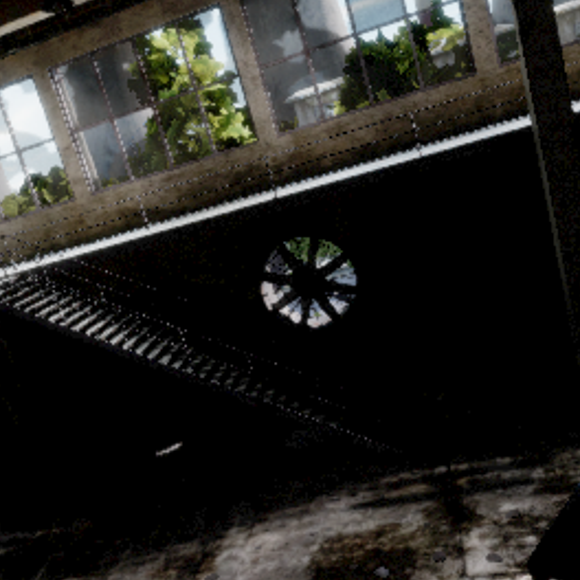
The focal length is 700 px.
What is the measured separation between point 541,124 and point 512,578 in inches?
239

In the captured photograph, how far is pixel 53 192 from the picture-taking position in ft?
239

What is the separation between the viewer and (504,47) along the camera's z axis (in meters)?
28.1

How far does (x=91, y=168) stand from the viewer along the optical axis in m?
19.1

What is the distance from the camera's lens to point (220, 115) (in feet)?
100

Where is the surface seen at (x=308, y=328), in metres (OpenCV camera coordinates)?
(0.33, 0.83, 14.61)

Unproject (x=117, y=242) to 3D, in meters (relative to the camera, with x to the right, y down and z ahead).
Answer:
(-3.07, -0.81, 12.25)

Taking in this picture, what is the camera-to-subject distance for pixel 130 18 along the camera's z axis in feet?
44.5

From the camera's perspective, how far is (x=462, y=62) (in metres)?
27.5

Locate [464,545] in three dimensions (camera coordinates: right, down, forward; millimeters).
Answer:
(1961, 2932, 8029)

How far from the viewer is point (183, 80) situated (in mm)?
31857

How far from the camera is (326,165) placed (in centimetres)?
1372

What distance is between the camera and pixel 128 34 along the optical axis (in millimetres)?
13649
